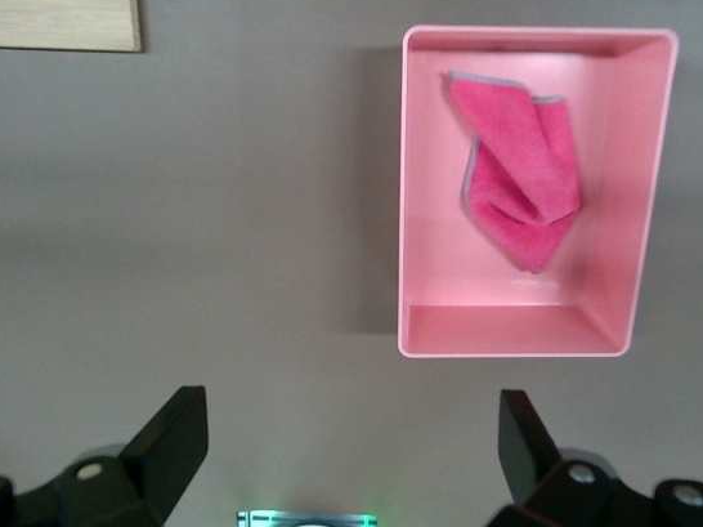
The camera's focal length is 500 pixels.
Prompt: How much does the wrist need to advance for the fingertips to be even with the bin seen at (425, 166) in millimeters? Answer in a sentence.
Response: The approach-axis offset between the TCP and the bin is 408 mm.

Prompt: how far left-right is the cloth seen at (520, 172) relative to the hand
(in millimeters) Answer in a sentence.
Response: The lateral move that lines the hand up with the cloth is 152 mm right.

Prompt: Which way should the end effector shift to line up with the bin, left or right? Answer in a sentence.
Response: In the photo, the bin is found to the right of the gripper.

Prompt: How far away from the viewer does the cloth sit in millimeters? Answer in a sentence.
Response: By my estimate, the cloth is 527 mm from the camera.

